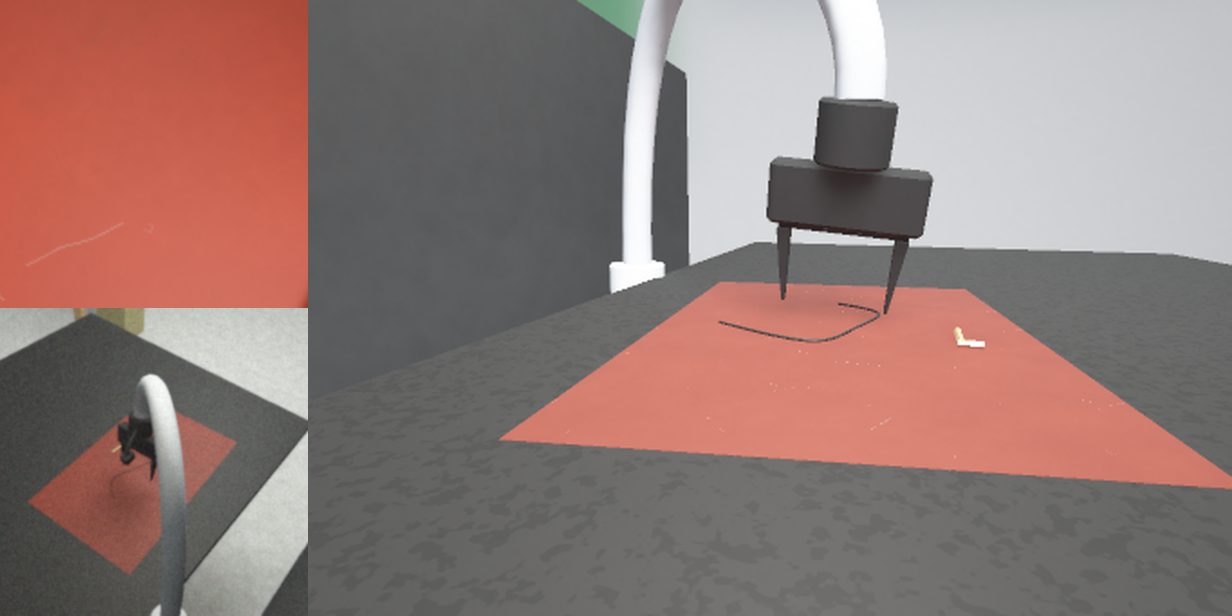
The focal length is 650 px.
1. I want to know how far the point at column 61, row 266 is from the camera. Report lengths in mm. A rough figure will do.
139 millimetres
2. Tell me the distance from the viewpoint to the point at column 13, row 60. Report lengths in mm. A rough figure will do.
129 millimetres
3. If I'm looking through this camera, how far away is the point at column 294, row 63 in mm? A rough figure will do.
132 millimetres
